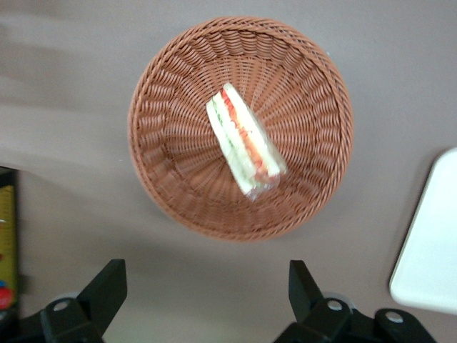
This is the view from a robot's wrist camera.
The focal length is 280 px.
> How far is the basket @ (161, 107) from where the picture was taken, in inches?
Approximately 15.2 in.
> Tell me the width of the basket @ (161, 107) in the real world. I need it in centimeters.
The basket @ (161, 107): about 28.9 cm.
